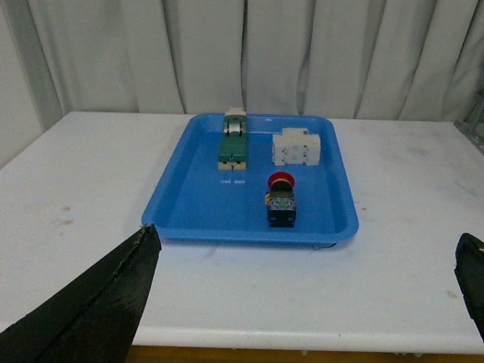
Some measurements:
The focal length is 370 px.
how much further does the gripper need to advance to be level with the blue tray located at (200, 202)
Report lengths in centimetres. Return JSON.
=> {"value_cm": 33.8}
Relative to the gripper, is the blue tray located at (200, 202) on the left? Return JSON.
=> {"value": true}
